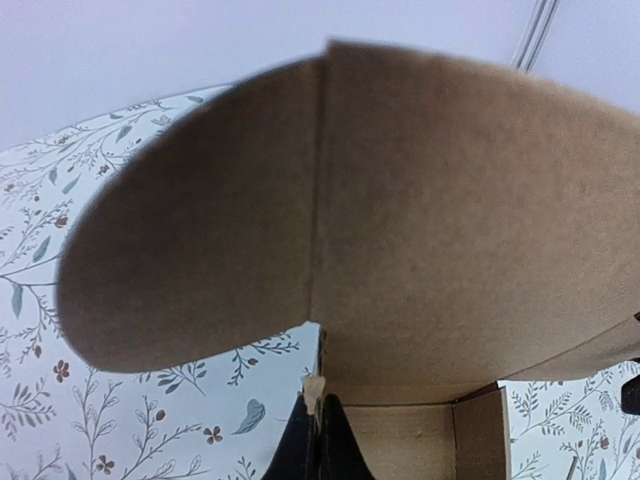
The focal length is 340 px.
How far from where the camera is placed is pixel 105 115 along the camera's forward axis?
370mm

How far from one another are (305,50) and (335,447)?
464 mm

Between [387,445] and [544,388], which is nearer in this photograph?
[387,445]

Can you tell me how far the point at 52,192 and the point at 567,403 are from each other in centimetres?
53.2

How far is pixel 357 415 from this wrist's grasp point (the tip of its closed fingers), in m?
0.128

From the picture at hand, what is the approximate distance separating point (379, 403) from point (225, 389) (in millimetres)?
102

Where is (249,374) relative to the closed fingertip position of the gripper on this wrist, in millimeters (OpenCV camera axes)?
(-46, 41, 121)

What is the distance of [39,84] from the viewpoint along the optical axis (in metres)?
0.297

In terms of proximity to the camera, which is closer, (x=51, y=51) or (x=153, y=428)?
(x=153, y=428)

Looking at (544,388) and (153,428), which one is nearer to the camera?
(153,428)

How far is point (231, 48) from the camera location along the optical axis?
38.0 centimetres

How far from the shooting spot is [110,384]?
0.643 ft

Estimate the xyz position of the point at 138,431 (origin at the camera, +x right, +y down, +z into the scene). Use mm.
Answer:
(-120, 132, 180)

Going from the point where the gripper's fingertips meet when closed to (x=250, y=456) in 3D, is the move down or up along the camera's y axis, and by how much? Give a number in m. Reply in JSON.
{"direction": "down", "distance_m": 0.087}

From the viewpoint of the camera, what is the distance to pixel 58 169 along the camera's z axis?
31.1 cm

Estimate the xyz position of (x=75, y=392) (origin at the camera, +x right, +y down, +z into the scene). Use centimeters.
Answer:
(-17.6, 11.5, 18.7)

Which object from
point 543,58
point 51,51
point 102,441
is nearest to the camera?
point 102,441

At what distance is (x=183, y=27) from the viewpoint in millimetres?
334

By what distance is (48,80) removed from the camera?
0.300 m

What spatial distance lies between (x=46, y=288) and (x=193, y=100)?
280 millimetres

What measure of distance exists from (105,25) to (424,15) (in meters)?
0.437

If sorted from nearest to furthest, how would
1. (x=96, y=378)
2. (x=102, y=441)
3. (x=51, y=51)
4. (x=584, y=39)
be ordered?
1. (x=102, y=441)
2. (x=96, y=378)
3. (x=51, y=51)
4. (x=584, y=39)

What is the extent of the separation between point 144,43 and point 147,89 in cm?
6.4

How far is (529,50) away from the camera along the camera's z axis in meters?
0.508

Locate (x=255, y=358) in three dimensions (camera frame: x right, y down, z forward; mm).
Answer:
(-42, 84, 220)

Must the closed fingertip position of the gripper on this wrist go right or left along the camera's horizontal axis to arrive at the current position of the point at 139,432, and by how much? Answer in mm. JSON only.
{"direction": "left", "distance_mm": 119}

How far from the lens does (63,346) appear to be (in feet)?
0.674
